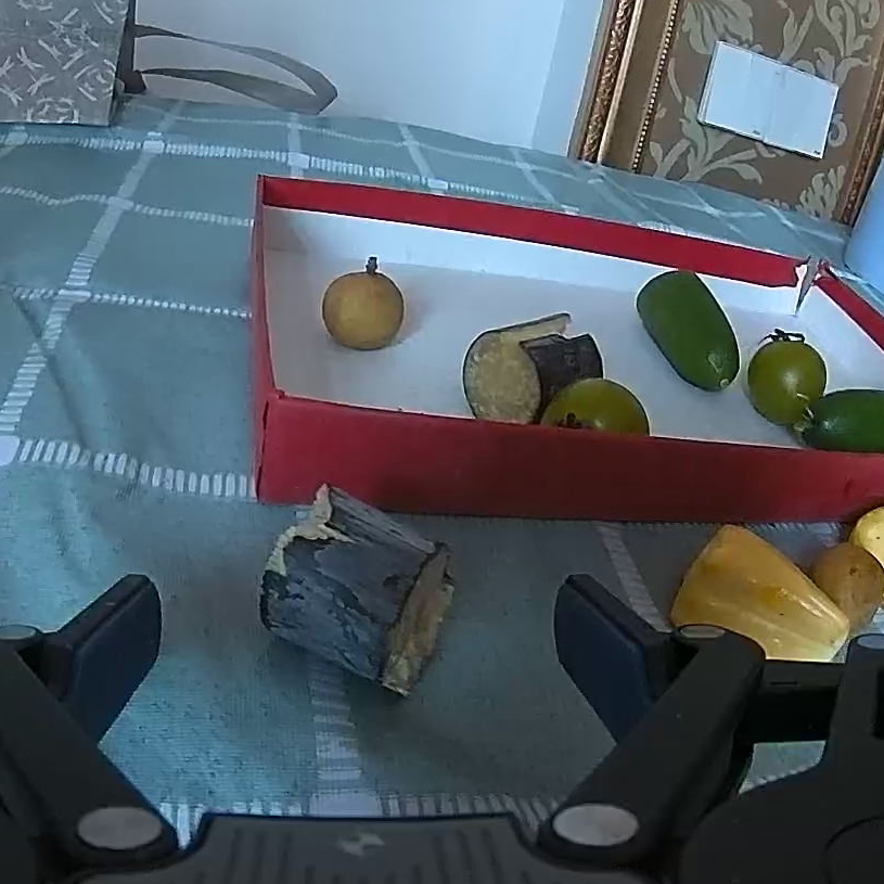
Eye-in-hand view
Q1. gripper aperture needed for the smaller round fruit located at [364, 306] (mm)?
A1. Close to 29 mm.

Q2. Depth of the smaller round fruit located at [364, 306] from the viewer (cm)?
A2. The camera is 28.2 cm from the smaller round fruit located at [364, 306].

